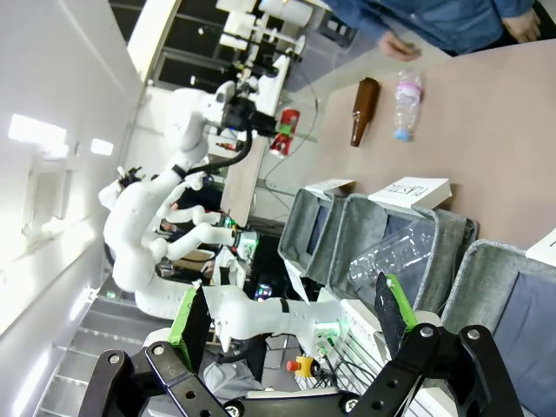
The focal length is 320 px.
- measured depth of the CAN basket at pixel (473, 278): 0.35 metres
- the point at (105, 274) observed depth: 4.85 metres
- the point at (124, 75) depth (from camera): 3.91 metres
